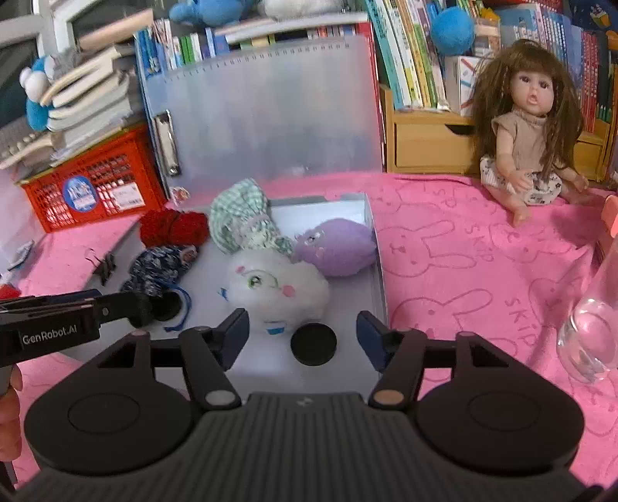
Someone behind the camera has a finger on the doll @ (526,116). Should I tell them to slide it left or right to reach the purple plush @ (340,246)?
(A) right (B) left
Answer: B
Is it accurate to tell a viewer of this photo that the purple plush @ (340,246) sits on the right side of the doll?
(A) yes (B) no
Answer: B
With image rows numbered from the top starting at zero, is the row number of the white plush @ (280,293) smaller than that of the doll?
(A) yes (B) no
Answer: B
